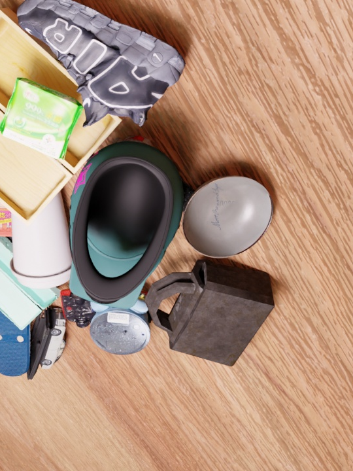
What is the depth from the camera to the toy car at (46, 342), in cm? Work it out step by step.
Edge pixels: (60, 307), (28, 379)
True size parallel to the image plane ≈ 17.3 cm
Size in the image = √((60 - 28)² + (379 - 307)²) = 79 px
Focal length ≈ 600 px
Distance = focal length · true size / size in the image = 600 · 17.3 / 79 = 131.4 cm
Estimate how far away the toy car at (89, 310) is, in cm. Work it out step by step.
Edge pixels: (61, 307), (147, 308)
True size parallel to the image plane ≈ 17.2 cm
Size in the image = √((147 - 61)² + (308 - 307)²) = 86 px
Distance = focal length · true size / size in the image = 600 · 17.2 / 86 = 120.0 cm
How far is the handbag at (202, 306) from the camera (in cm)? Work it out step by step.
Edge pixels: (145, 300), (274, 301)
True size parallel to the image plane ≈ 23.6 cm
Size in the image = √((274 - 145)² + (301 - 300)²) = 129 px
Distance = focal length · true size / size in the image = 600 · 23.6 / 129 = 109.8 cm
